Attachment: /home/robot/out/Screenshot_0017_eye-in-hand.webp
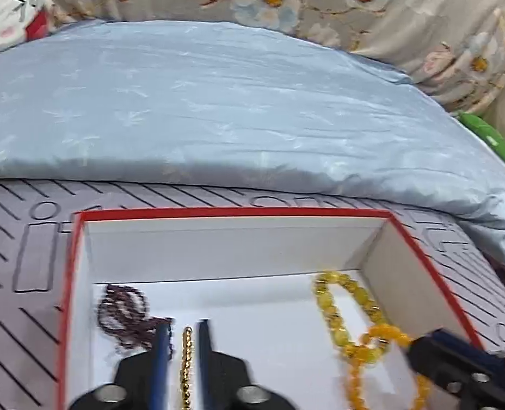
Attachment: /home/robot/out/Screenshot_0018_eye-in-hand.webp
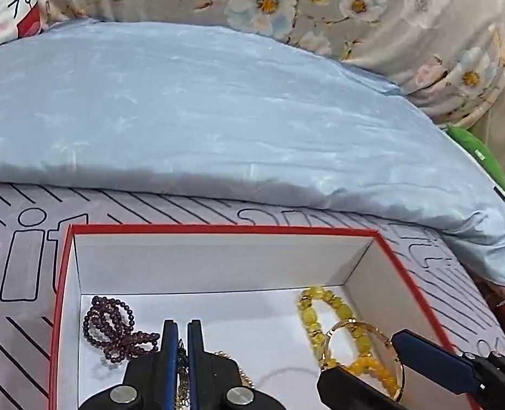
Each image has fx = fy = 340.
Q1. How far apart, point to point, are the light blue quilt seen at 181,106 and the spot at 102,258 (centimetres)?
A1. approximately 29.7 cm

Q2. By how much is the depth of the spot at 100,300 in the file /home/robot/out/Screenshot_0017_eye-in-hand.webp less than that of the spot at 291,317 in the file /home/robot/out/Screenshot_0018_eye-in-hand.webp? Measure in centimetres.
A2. 5.5 cm

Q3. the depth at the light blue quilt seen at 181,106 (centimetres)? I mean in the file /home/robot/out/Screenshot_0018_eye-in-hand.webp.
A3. approximately 43.4 cm

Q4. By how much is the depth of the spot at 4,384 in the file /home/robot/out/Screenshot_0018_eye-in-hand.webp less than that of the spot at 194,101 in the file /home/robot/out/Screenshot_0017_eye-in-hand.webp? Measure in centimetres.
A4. 29.7 cm

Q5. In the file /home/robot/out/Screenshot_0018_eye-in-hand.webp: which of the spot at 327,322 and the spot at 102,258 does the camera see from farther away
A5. the spot at 327,322

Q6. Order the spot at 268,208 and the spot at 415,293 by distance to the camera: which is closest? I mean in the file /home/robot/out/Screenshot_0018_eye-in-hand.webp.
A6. the spot at 415,293

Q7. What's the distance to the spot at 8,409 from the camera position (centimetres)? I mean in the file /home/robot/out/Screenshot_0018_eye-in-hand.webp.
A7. approximately 12.2 cm

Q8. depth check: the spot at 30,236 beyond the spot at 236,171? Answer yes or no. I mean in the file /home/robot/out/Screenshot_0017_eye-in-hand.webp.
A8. no

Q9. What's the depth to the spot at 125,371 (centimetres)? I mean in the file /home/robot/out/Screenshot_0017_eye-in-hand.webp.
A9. approximately 7.9 cm

